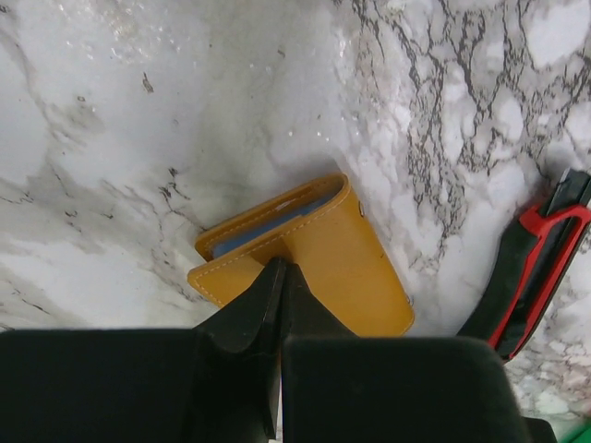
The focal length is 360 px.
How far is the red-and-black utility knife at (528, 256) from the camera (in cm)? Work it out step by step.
Real span: about 3.8 cm
Edge pixels: (500, 242), (563, 275)
Apparent span = sqrt((563 - 500)^2 + (275 - 242)^2) = 71 px
Distance from the camera = focal length * real span / apparent span = 360 * 3.8 / 71 = 19.3 cm
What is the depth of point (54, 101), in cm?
11.6
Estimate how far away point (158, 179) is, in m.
0.139
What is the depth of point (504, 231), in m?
0.183
